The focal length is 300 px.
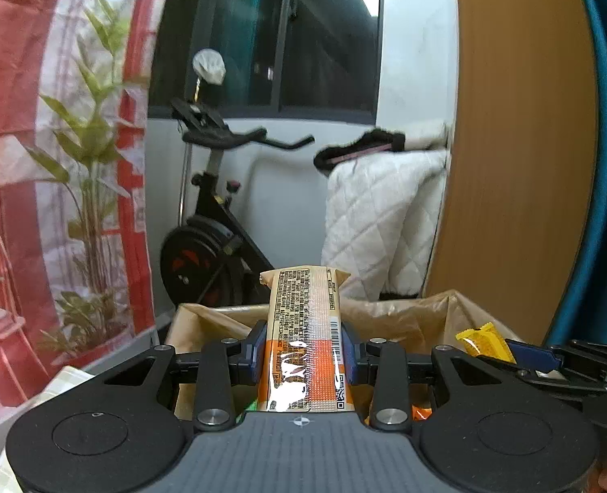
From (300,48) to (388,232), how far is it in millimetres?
1228

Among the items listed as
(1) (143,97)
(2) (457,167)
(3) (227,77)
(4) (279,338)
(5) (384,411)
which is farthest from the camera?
(3) (227,77)

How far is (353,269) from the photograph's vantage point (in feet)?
2.470

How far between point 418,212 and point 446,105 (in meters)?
0.634

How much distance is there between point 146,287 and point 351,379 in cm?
111.4

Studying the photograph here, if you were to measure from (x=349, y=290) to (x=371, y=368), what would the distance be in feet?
2.241

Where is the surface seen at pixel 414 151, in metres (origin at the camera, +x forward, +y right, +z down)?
(0.780, 0.309, -0.267)

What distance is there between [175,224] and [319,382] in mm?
1647

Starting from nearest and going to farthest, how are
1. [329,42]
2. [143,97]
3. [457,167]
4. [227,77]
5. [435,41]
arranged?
[457,167] < [143,97] < [435,41] < [329,42] < [227,77]

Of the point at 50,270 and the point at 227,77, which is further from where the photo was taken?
the point at 227,77

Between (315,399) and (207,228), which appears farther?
(207,228)

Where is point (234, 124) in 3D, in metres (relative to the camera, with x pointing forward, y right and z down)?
(1.412, -0.349, -0.613)

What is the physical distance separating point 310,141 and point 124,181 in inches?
28.99

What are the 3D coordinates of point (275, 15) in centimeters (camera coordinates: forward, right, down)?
(137.2, -17.0, -133.4)

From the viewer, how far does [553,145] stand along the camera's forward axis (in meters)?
0.413

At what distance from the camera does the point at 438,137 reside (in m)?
0.758

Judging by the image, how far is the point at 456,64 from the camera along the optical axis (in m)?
0.453

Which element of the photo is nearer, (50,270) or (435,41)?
(50,270)

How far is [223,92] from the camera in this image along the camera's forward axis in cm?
158.8

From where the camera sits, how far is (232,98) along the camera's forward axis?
1.578 m

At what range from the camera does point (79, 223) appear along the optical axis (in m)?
0.730

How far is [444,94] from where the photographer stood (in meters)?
1.018

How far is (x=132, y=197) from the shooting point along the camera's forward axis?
90.0cm
